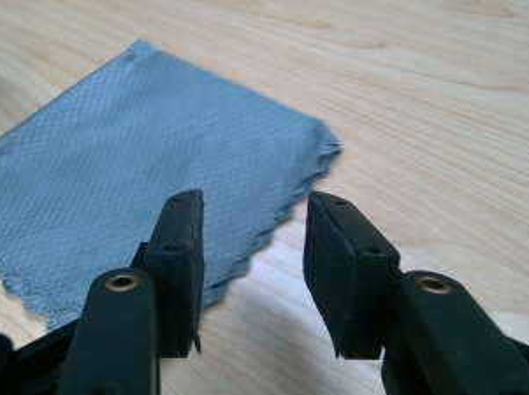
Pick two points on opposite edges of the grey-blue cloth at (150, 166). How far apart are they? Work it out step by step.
Physical size ≈ 12.9 cm
Endpoints: (21, 296), (232, 85)
Size in the image = √((232 − 21)² + (296 − 85)²) = 298 px
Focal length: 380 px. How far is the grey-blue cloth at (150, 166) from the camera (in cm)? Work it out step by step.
Depth = focal length × physical size ÷ size in the image = 380 × 12.9 ÷ 298 = 16.4 cm
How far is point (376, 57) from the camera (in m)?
0.197
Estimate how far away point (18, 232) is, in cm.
15.1
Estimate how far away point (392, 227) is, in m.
0.142
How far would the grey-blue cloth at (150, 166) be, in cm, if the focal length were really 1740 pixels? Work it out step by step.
Depth = focal length × physical size ÷ size in the image = 1740 × 12.9 ÷ 298 = 75.3 cm
